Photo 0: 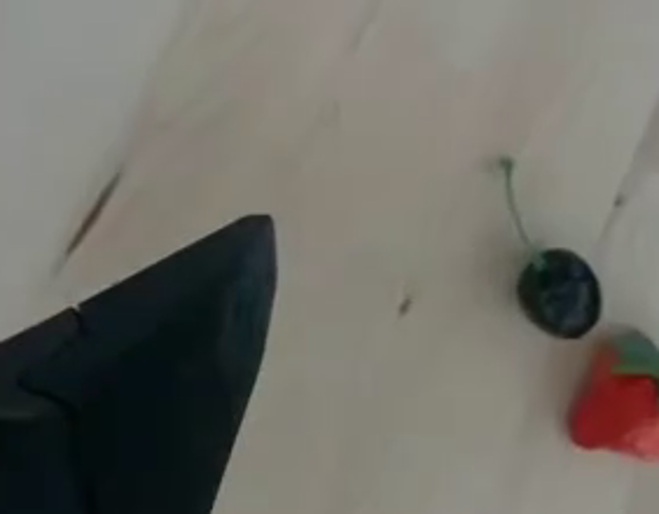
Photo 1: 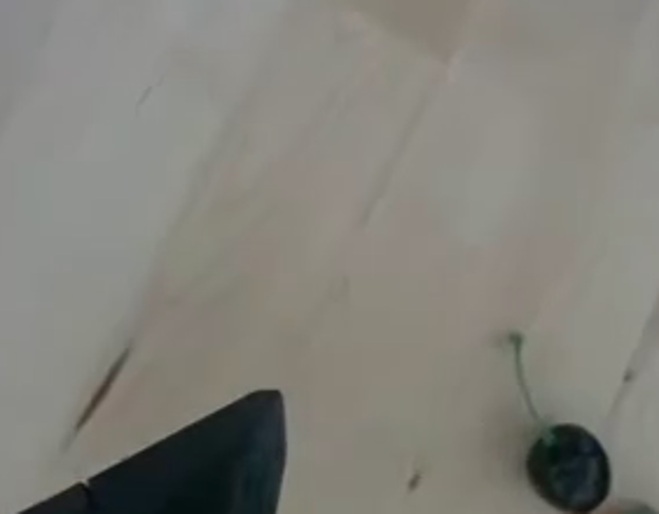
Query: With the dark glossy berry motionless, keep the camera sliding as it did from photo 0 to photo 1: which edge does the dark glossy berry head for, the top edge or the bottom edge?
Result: The bottom edge
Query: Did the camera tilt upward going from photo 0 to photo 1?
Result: Yes
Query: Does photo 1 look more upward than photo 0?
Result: Yes
